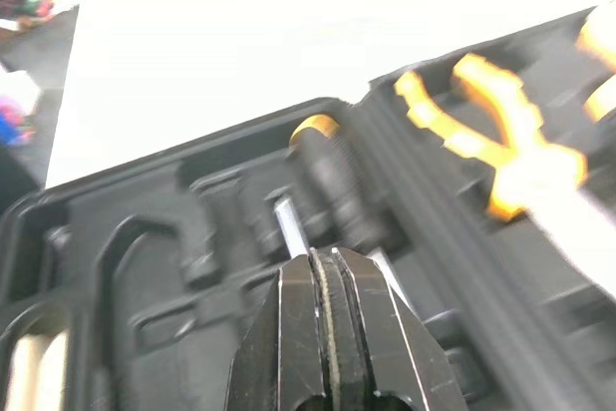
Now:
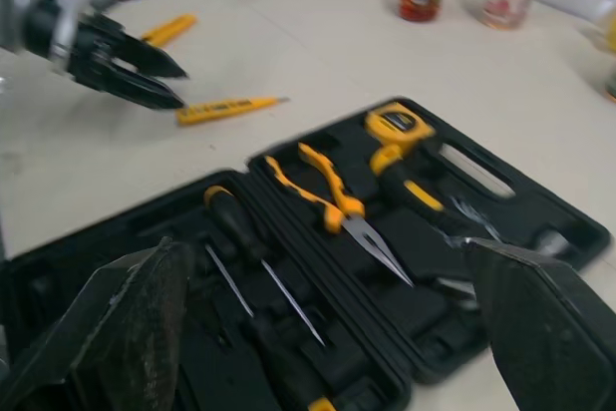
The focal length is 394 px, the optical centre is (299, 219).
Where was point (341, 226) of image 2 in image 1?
[521, 212]
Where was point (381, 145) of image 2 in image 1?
[613, 70]
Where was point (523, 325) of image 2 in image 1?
on the gripper
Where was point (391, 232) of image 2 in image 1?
out of view
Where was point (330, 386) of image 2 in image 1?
out of view
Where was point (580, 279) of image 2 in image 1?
on the gripper
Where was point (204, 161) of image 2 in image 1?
[304, 88]
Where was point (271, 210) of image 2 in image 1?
[393, 167]
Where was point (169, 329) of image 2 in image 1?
on the gripper
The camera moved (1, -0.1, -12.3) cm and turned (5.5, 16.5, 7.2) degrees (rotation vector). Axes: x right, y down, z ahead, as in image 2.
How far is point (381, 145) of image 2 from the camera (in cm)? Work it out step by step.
Same point in image 1: (613, 70)
Lens distortion: too large to triangulate
Estimated depth ~ 35.9 cm
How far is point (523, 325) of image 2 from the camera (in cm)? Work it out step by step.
Same point in image 1: it moves with the camera, so can't triangulate
Estimated depth ~ 7.3 cm
